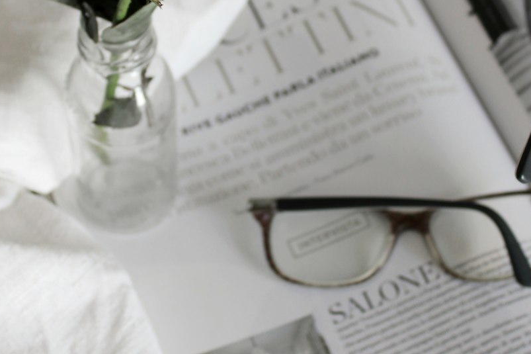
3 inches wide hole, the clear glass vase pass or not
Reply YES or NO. YES
